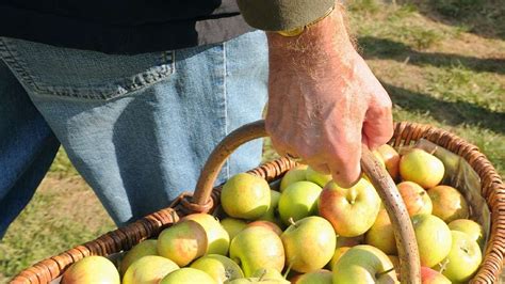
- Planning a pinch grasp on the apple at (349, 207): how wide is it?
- 7cm
